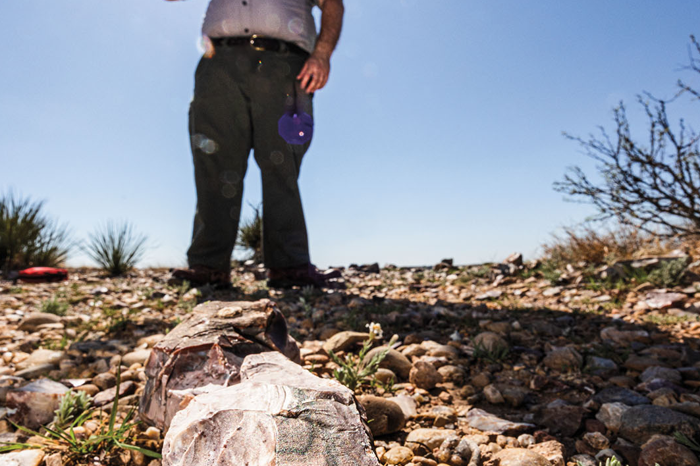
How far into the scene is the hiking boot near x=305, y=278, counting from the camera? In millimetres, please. 1972 mm.
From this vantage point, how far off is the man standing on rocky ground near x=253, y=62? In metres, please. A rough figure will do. 1.87 m.
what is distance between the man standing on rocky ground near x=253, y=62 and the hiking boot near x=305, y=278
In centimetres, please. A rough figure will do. 75 cm.
